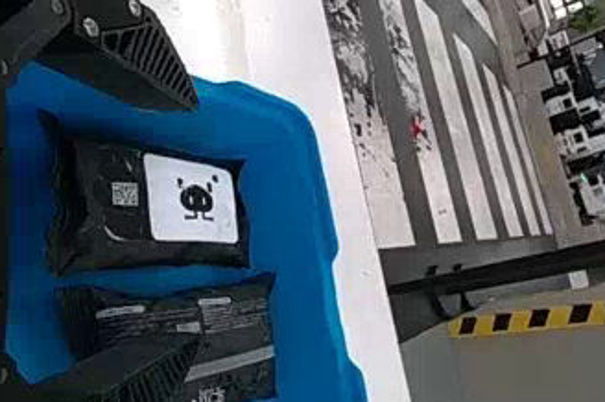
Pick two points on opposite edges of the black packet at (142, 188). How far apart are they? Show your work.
Actual size ~ 11.4 cm
Opposite edges: (55, 192), (236, 185)
Size in the image = sqrt((236 - 55)**2 + (192 - 185)**2) = 181 px
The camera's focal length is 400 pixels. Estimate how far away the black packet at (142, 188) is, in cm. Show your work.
Depth = focal length * actual size / size in the image = 400 * 11.4 / 181 = 25.2 cm
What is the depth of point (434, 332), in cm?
217.9
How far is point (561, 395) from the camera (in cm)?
197.3
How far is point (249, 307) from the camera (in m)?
0.28
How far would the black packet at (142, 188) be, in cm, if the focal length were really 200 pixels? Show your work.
Depth = focal length * actual size / size in the image = 200 * 11.4 / 181 = 12.6 cm
